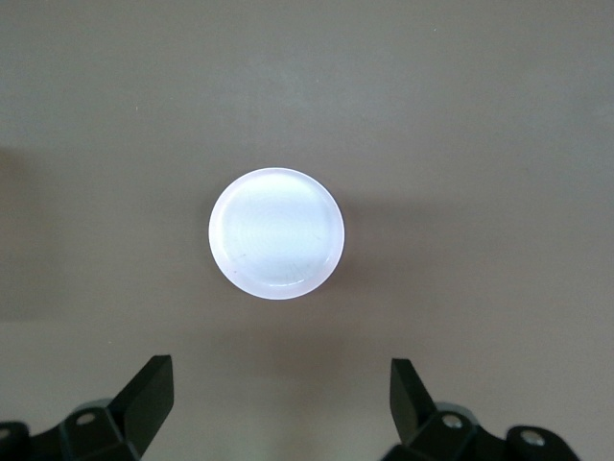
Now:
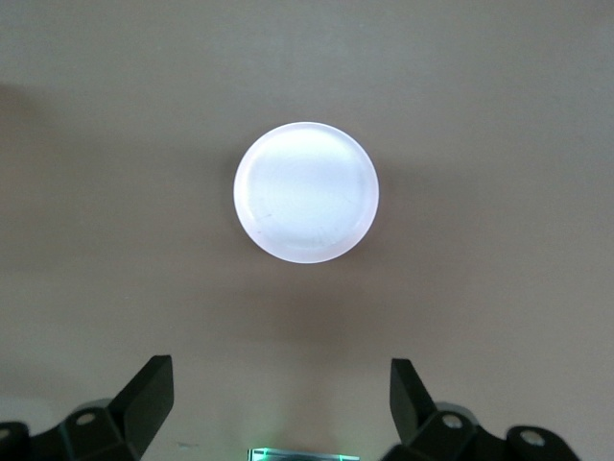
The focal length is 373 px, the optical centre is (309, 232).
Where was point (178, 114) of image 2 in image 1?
[155, 166]
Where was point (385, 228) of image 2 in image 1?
[354, 261]
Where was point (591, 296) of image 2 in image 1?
[557, 315]
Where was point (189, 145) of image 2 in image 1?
[166, 194]
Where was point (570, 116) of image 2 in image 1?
[513, 150]
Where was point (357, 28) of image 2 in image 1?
[313, 83]
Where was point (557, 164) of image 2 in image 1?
[508, 193]
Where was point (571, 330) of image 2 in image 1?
[543, 351]
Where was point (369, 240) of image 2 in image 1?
[341, 274]
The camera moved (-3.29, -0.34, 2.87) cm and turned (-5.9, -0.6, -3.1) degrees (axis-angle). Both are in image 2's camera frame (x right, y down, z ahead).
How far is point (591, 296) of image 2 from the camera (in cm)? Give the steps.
Same point in image 1: (557, 315)
Lens distortion: small
Without the rotation = (557, 315) rotated by (5.9, 0.6, 3.1) degrees = (554, 289)
Parallax in x = 554 − 591 = -37 px
Pixels from centre = 554 − 309 = 245 px
Depth = (focal length × move right − pixels from centre × move ahead) ÷ parallax = (373 × (-3.29) − 245 × 2.87) ÷ (-37) = (-1227.17 − 703.15) ÷ (-37) = -1930.32 ÷ (-37) = 52.2 cm
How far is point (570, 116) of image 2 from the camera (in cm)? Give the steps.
Same point in image 1: (513, 150)
Lens distortion: small
Without the rotation = (513, 150) rotated by (5.9, 0.6, 3.1) degrees = (529, 120)
Parallax in x = 529 − 570 = -41 px
Pixels from centre = 529 − 309 = 220 px
Depth = (focal length × move right − pixels from centre × move ahead) ÷ parallax = (373 × (-3.29) − 220 × 2.87) ÷ (-41) = (-1227.17 − 631.4) ÷ (-41) = -1858.57 ÷ (-41) = 45.3 cm
